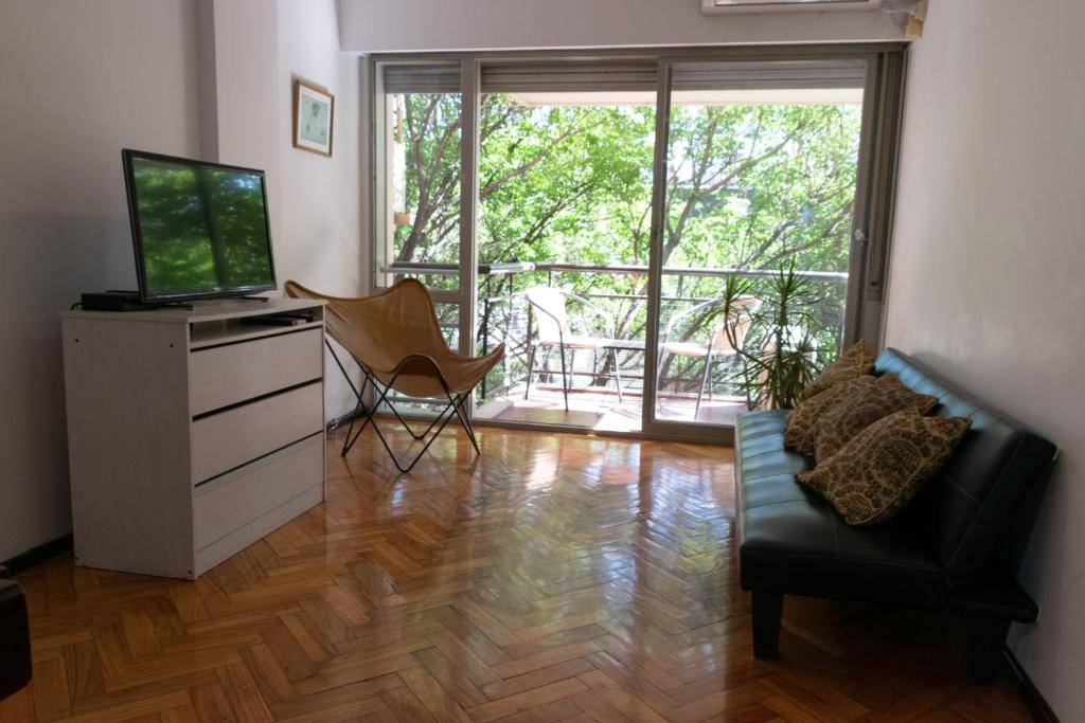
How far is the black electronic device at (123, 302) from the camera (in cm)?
253.3
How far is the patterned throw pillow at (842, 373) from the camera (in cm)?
345.3
